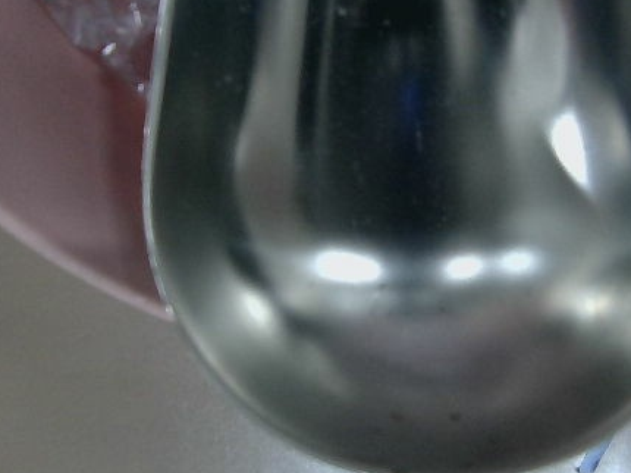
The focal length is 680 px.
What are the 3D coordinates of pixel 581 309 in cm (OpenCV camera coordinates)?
(4.5, 1.2, 11.2)

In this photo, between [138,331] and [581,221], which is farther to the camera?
[138,331]

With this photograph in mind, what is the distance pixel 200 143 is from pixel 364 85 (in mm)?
29

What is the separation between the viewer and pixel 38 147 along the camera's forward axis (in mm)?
128

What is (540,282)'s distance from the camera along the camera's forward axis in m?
0.112

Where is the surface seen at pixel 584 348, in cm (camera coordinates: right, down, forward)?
(4.5, 1.9, 11.2)

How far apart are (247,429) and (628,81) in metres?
0.281

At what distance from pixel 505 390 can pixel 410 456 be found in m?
0.019

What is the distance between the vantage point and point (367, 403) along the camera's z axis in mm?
116

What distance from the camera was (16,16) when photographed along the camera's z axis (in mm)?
128

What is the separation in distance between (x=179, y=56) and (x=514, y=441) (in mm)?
84

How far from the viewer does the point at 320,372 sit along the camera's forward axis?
117 millimetres

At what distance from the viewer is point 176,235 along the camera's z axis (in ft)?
0.378

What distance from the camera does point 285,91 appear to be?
113 mm

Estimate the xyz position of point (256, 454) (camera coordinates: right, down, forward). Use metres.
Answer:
(-0.030, 0.113, 0.364)

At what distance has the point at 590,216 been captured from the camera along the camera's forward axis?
11.0 centimetres

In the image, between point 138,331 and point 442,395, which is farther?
point 138,331

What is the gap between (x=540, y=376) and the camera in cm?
11.3

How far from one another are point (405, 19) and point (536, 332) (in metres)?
0.057

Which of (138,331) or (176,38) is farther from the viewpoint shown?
(138,331)
